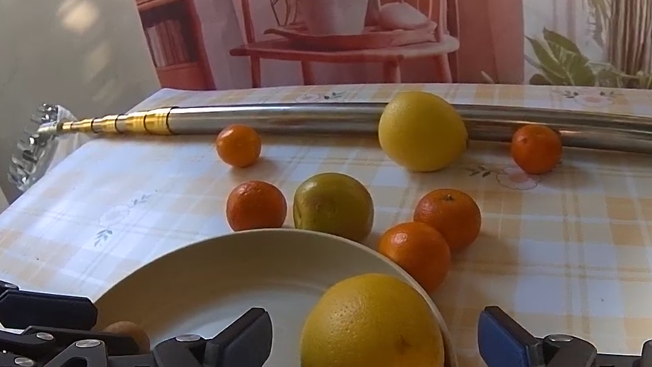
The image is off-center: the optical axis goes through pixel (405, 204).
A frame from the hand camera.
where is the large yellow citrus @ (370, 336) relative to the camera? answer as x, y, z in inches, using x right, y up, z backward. (-0.1, -1.4, -5.0)
